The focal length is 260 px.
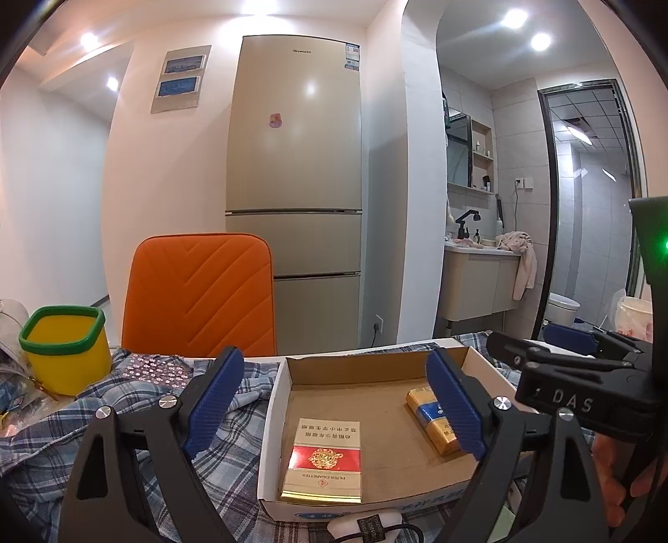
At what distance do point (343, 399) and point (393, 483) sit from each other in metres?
0.120

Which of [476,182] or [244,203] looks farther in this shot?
[476,182]

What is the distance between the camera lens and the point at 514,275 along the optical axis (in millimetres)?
1408

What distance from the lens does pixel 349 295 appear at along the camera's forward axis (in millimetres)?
1030

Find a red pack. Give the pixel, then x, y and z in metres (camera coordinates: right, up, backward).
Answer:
[321,464], at (-0.008, -0.140, -0.157)

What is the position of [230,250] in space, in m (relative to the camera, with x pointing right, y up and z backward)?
(-0.180, 0.050, -0.425)

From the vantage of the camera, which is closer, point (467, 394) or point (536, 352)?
point (467, 394)

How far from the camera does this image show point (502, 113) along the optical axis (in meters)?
1.516

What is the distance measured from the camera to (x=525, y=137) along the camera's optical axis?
136.6cm

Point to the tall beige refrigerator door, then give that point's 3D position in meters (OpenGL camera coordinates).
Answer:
(294, 120), at (-0.143, 0.590, -0.823)

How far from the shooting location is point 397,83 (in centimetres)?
102.0

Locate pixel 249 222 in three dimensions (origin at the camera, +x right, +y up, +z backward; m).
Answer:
(-0.296, 0.201, -0.868)

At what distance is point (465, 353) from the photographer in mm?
295

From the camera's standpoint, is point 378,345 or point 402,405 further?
point 378,345

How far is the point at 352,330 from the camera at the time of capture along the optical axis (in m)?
1.069

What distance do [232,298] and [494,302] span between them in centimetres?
156.5

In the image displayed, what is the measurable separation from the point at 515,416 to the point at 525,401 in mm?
41

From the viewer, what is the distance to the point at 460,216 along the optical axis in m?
1.667

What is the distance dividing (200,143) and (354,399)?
1473 mm
